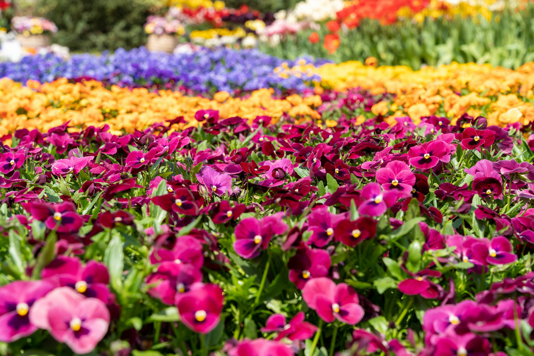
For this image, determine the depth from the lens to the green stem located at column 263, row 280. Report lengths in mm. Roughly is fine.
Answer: 541
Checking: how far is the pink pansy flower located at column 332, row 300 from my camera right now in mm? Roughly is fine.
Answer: 522
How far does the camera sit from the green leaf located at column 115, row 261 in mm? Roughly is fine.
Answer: 523
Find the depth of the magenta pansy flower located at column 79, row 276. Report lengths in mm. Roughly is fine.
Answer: 494
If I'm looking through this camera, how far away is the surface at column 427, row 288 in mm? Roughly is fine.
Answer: 548
